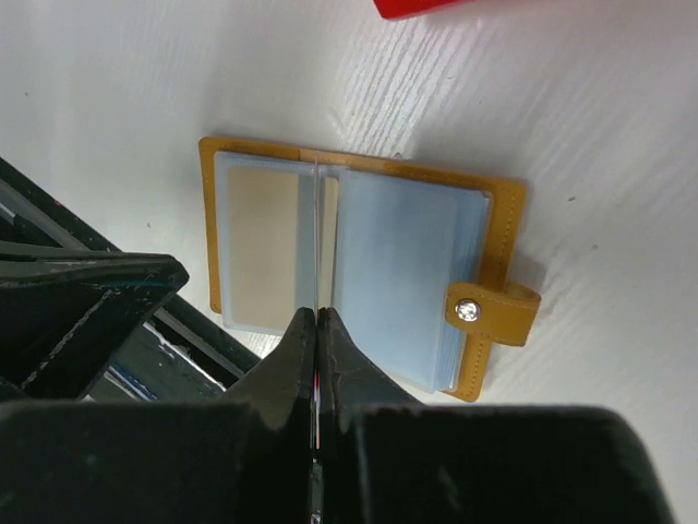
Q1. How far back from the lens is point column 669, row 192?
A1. It's about 0.169 m away.

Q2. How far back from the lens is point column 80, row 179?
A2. It's about 0.298 m away.

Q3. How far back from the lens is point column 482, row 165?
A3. It's about 0.192 m away.

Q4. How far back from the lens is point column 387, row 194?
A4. It's about 0.204 m away.

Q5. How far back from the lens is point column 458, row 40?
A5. It's about 0.179 m away.

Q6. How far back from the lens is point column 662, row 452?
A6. It's about 0.203 m away.

